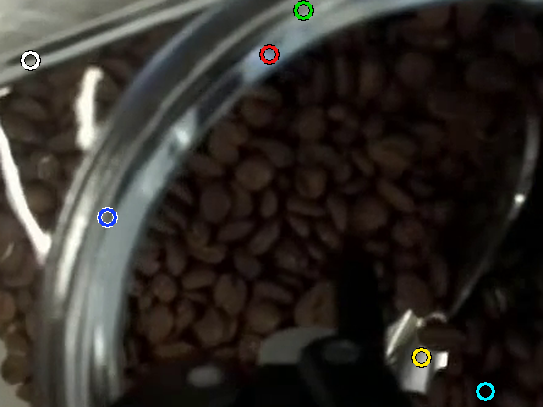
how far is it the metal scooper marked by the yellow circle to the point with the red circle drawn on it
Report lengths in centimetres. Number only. 9.0
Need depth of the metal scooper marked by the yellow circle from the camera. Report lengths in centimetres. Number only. 18.7
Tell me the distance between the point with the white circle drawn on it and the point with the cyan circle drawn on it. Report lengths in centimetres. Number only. 11.1
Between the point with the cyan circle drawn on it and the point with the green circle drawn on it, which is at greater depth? point with the cyan circle drawn on it
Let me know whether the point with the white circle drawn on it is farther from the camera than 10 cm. Yes.
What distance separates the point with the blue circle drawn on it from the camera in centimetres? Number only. 12.2
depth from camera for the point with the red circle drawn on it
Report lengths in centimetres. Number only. 12.1
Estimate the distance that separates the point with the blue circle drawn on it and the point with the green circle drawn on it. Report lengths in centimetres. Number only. 3.8
